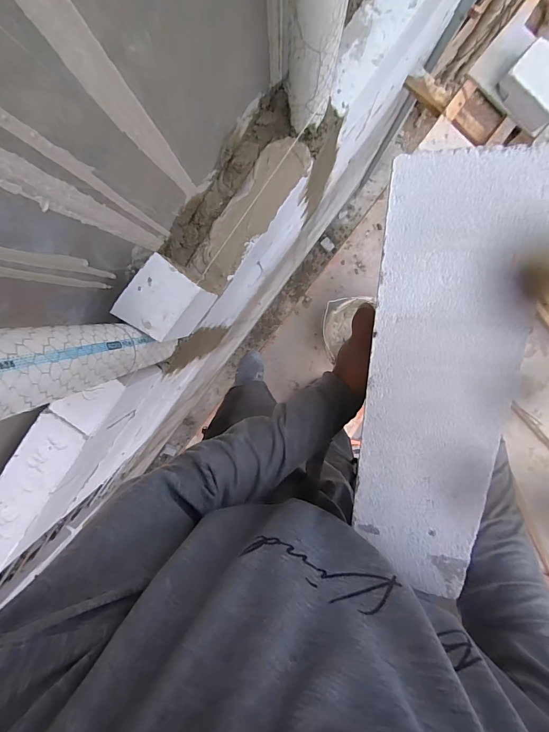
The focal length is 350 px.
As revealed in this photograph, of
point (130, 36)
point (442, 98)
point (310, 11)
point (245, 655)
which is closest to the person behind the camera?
point (245, 655)

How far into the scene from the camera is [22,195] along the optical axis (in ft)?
1.191

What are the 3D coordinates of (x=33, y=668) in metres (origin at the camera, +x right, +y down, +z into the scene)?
(-0.105, 0.132, 0.155)

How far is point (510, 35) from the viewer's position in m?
1.138

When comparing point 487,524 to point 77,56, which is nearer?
point 77,56

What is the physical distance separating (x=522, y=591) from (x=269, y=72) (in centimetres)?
86.4

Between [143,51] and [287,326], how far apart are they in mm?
981

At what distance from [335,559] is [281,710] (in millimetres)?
124

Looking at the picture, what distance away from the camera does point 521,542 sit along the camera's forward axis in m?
0.362

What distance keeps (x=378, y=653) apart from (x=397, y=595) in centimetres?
5.2

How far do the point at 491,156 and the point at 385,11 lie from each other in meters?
0.803

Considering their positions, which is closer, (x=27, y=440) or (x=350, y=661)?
(x=350, y=661)

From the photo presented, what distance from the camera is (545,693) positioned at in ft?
0.852

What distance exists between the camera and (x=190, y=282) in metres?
0.605

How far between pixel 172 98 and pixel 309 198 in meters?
0.613

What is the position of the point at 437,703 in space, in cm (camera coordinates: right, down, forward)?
(8.7, 18.1, 19.0)

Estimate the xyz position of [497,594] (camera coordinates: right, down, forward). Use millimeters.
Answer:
(221, 227, 352)

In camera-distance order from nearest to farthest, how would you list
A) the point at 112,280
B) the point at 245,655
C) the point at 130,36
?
the point at 245,655 < the point at 130,36 < the point at 112,280

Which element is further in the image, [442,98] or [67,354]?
[442,98]

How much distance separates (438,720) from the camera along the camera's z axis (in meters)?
0.183

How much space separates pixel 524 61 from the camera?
43.50 inches

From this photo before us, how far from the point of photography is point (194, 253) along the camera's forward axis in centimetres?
79.6

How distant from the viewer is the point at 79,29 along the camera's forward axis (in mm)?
307
